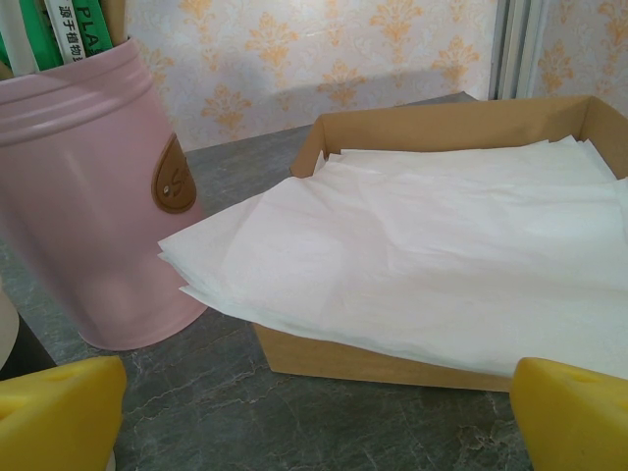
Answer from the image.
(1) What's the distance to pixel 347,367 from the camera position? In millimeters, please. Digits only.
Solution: 189
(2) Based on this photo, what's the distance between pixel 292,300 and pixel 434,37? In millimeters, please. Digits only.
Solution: 422
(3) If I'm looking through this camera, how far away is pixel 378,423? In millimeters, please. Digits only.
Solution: 177
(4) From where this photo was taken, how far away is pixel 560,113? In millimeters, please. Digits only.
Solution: 294
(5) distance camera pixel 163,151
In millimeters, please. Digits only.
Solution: 203
